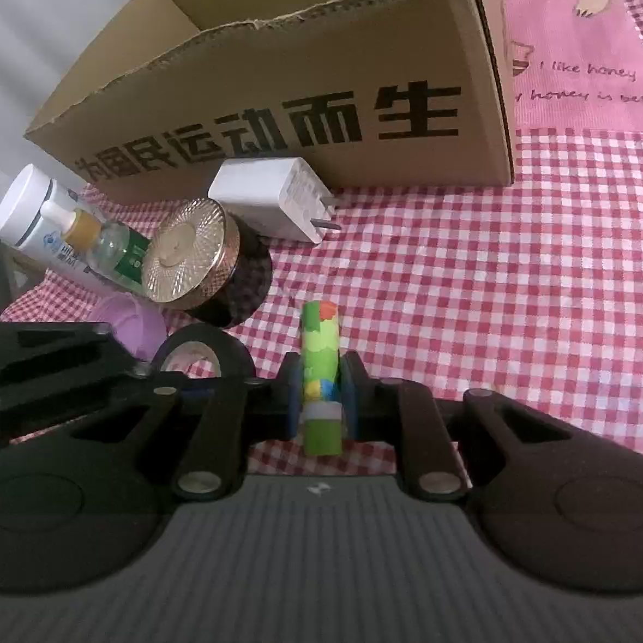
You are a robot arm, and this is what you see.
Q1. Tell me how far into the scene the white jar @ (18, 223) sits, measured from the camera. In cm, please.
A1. About 18.7 centimeters

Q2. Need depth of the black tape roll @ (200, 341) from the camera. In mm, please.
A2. About 193 millimeters

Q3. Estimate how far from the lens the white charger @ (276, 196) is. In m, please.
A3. About 0.171 meters

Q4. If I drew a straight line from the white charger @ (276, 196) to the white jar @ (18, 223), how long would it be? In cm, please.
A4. About 15.5 centimeters

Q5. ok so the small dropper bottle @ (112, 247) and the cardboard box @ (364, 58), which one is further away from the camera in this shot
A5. The small dropper bottle

